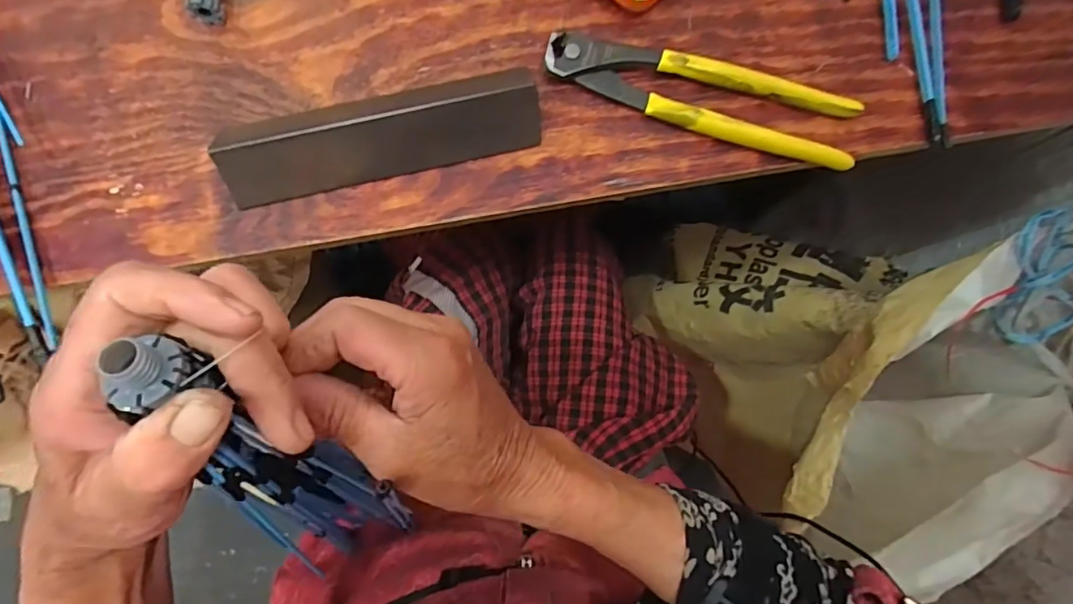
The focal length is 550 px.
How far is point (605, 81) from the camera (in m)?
0.346
